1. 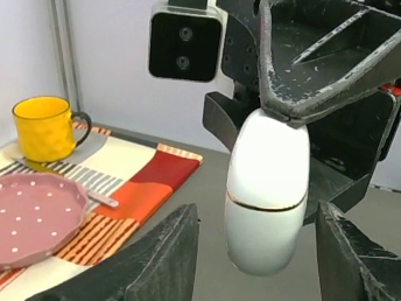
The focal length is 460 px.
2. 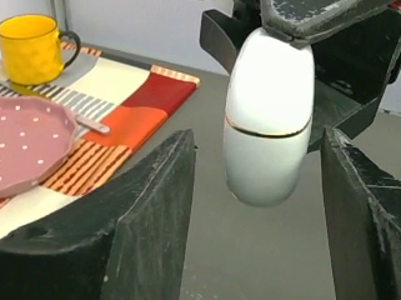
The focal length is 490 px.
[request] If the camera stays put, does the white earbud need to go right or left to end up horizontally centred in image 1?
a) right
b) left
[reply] b)
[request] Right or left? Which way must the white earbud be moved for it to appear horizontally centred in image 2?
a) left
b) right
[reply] a)
